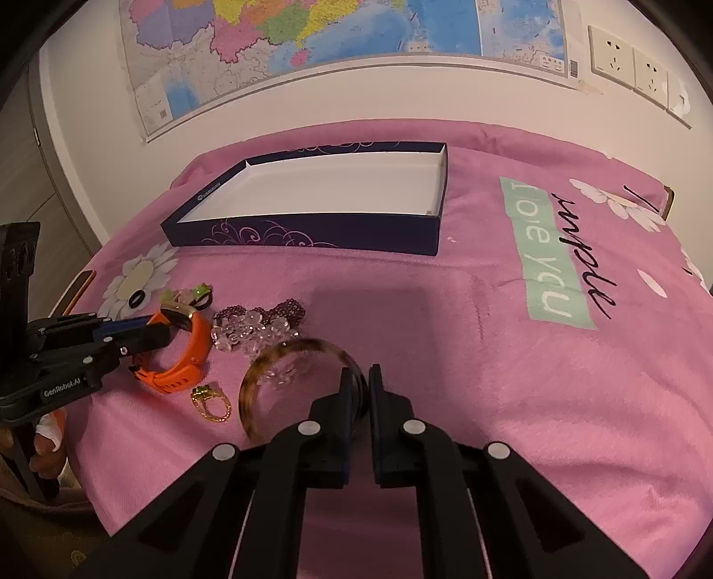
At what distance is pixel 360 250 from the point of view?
0.650ft

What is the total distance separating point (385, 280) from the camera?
0.570 ft

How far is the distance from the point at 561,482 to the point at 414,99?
457 millimetres

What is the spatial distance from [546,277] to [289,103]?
1.526 ft

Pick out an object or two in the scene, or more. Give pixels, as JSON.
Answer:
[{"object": "tortoiseshell bangle", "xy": [292, 347]}]

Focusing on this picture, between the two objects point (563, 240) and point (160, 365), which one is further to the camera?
point (563, 240)

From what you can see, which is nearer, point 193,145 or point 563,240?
point 563,240

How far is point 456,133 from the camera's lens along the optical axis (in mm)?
321

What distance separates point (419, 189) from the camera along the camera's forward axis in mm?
254

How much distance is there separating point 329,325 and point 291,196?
195mm

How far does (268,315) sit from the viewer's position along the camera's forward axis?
0.15m

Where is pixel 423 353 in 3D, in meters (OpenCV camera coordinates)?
(0.033, 0.023, 0.135)

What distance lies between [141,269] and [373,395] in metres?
0.32

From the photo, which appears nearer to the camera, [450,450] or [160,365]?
[450,450]

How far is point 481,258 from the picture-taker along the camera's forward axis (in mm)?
175

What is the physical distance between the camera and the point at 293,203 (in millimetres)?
270

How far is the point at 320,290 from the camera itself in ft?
0.58

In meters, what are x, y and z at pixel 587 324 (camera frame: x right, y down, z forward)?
(0.141, 0.010, 0.124)
